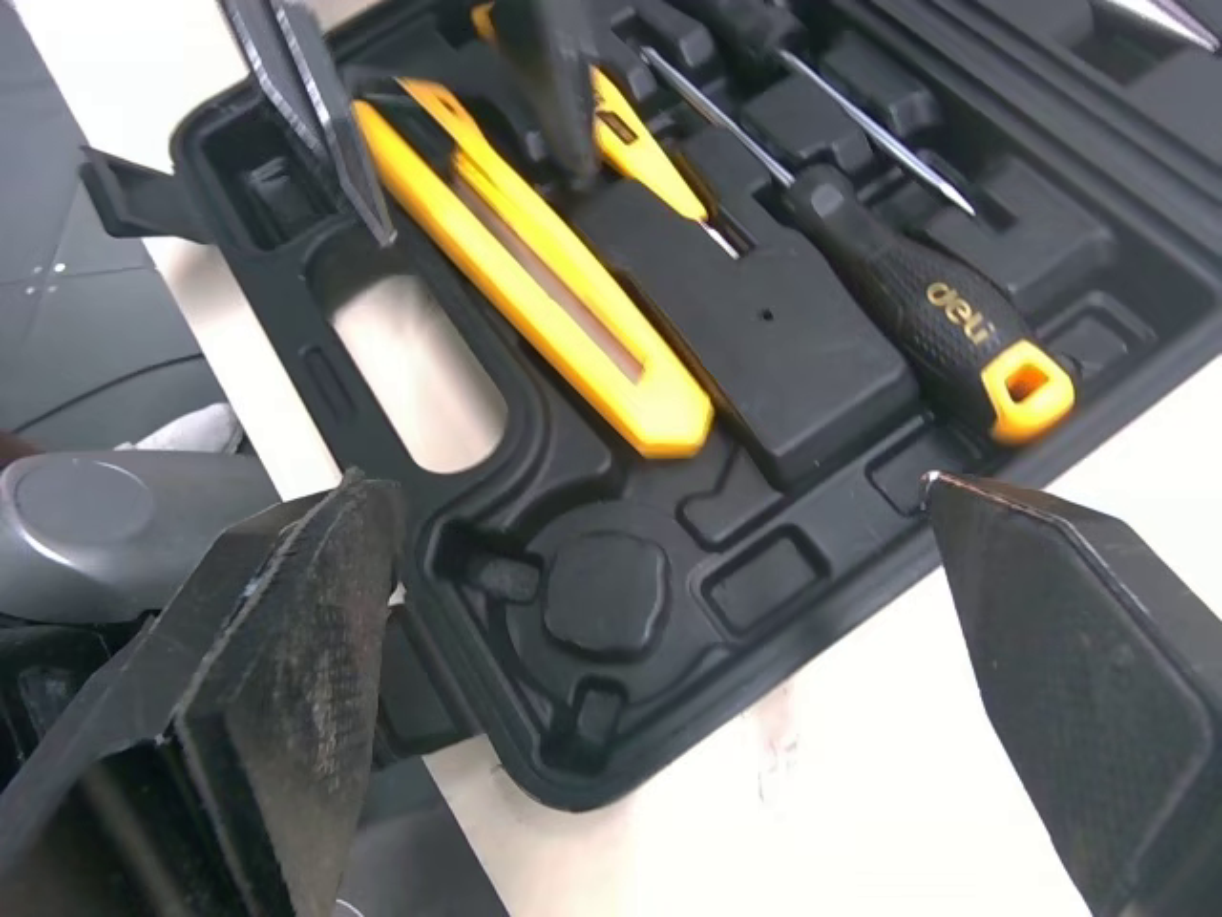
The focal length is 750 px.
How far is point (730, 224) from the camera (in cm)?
19.0
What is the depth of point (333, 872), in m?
0.069
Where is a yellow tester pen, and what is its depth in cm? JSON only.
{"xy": [634, 381], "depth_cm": 17.2}
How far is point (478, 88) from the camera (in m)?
0.222
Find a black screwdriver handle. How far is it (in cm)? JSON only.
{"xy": [766, 33], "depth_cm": 20.8}
